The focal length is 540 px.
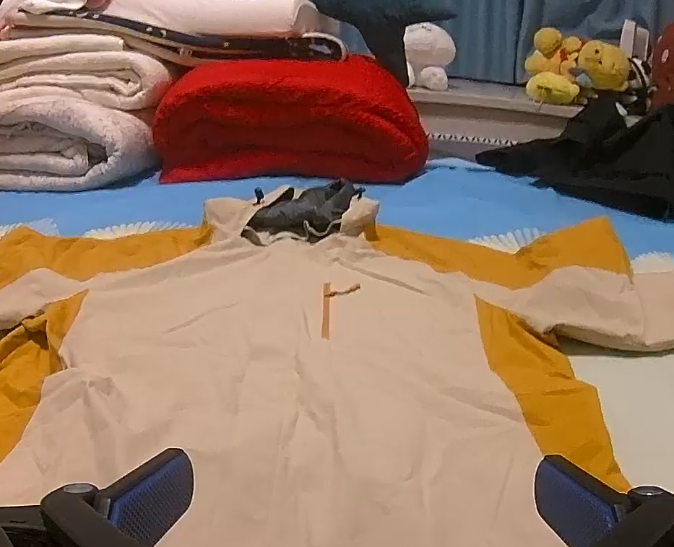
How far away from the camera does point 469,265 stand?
0.734 meters

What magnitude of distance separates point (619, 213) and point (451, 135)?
2.212 feet

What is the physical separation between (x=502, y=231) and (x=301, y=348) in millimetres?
490

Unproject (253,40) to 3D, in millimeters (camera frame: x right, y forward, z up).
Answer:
(-192, 1137, 528)

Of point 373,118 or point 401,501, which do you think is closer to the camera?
point 401,501

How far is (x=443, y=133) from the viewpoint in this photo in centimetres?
157.4

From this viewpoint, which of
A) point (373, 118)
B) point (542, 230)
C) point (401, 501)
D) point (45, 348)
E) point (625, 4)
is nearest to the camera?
point (401, 501)

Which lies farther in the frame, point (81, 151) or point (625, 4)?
point (625, 4)

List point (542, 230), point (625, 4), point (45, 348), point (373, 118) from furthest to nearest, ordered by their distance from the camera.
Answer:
point (625, 4)
point (373, 118)
point (542, 230)
point (45, 348)

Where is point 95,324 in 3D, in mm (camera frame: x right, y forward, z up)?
(-276, 574, -53)

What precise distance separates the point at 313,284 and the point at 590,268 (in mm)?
347

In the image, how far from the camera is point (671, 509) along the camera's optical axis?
0.070 metres

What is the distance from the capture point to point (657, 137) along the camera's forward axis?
1.044 metres

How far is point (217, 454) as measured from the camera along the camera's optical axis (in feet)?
1.249

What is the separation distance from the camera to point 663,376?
0.494m

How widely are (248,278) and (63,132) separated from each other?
0.758m

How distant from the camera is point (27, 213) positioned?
3.329ft

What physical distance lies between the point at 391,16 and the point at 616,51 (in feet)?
2.765

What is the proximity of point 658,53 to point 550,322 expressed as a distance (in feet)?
4.916

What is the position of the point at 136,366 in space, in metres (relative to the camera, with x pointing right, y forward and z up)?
(-0.200, 0.507, -0.089)

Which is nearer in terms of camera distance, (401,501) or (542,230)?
(401,501)

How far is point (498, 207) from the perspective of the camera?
0.962 m

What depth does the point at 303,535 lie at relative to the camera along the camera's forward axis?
1.035 feet
